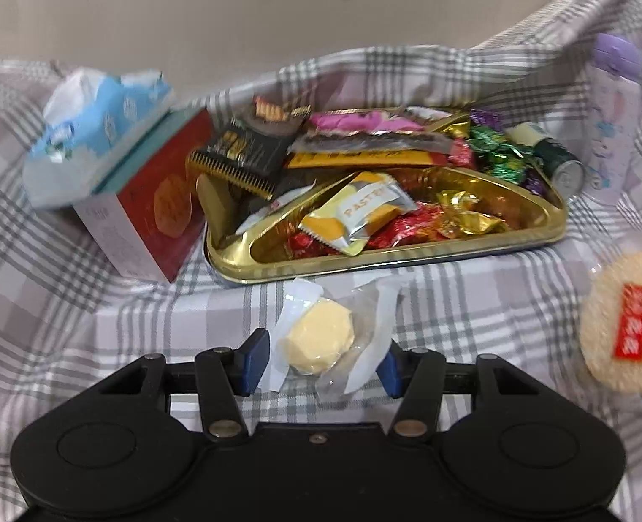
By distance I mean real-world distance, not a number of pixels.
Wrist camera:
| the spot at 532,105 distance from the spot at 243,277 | 38.2 centimeters |
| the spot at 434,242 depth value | 20.6 centimeters |
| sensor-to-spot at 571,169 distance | 22.3 centimeters |
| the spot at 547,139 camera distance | 24.3 centimeters |
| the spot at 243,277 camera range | 20.6 centimeters |
